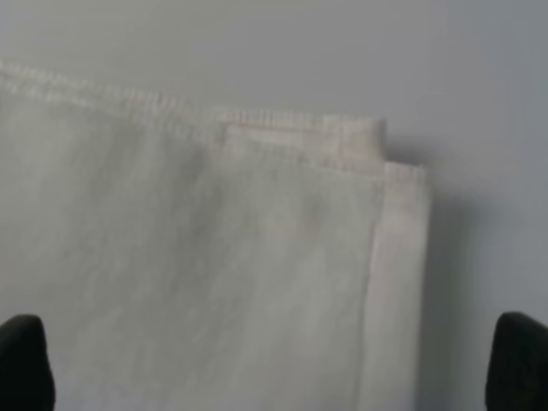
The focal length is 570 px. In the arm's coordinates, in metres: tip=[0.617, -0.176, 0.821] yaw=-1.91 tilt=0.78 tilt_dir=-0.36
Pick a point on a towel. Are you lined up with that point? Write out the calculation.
Towel: at (180, 270)
Going straight down, the gripper lands at: (242, 367)
Gap right in the image ≈ -0.023 m
Gap up in the image ≈ 0.034 m
Image right, in the arm's axes = (cos(yaw), sin(yaw)) = (cos(-1.91), sin(-1.91)) = (-0.333, -0.943)
Image up, in the arm's axes = (-sin(yaw), cos(yaw)) = (0.943, -0.333)
Move = gap right × image right + gap up × image up = -0.023 × (-0.333, -0.943) + 0.034 × (0.943, -0.333) = (0.040, 0.010) m
New position = tip + move = (0.617, -0.176) + (0.040, 0.010) = (0.657, -0.166) m
Length of the move = √(0.040² + 0.010²) = 0.041 m
Lined up (within 0.02 m)? 0.041 ≥ 0.02, so no
